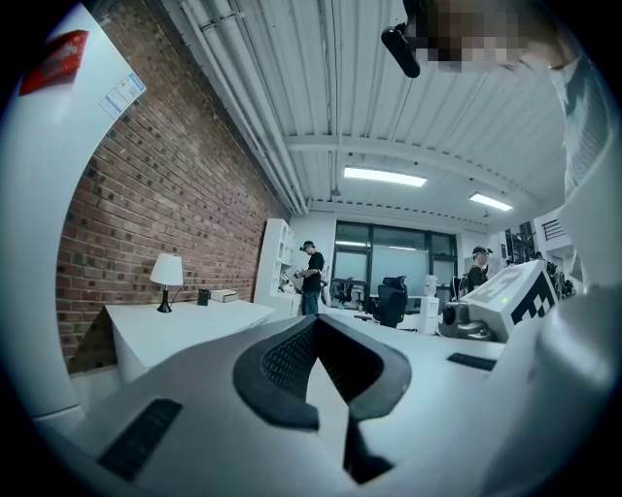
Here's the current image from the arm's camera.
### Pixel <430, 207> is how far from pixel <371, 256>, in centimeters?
Straight line: 185.0 cm.

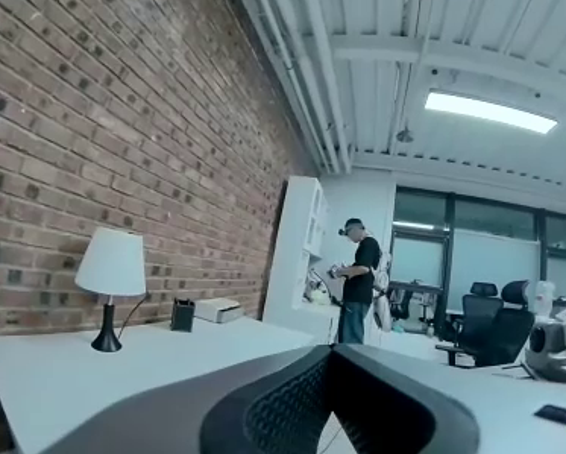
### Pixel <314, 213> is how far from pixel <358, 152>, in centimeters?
Straight line: 161.2 cm.

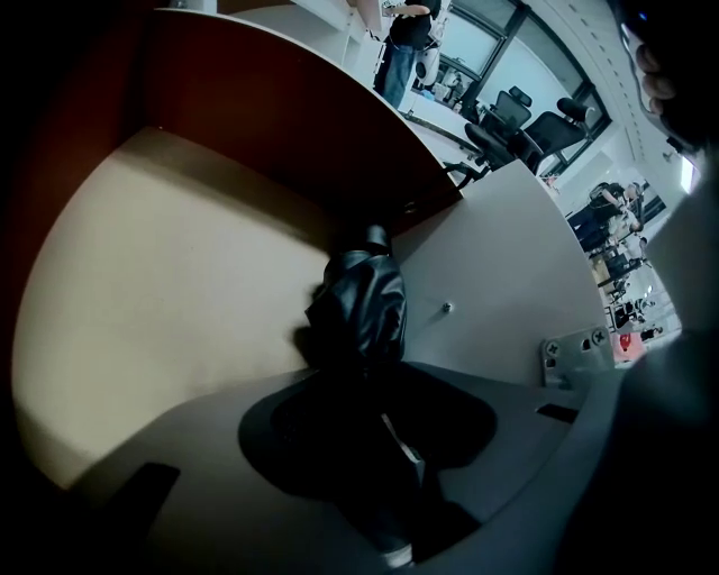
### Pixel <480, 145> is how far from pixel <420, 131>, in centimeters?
Straight line: 129.6 cm.

